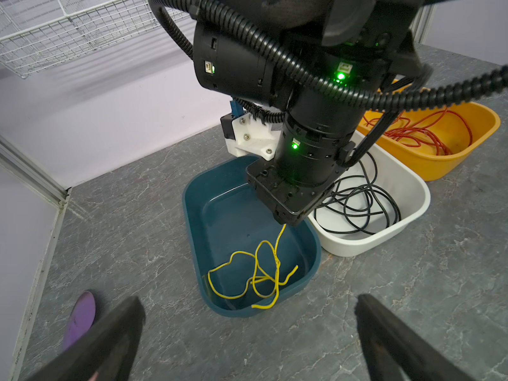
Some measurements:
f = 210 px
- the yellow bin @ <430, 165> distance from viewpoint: 33 cm
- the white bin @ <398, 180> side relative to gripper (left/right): right
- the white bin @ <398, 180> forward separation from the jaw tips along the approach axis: 23 cm
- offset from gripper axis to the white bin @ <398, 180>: right 24 cm, down 5 cm
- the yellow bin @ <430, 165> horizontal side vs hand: right
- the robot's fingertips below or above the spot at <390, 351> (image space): above
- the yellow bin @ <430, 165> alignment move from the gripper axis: right 29 cm, down 3 cm
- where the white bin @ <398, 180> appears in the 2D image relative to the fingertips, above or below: above
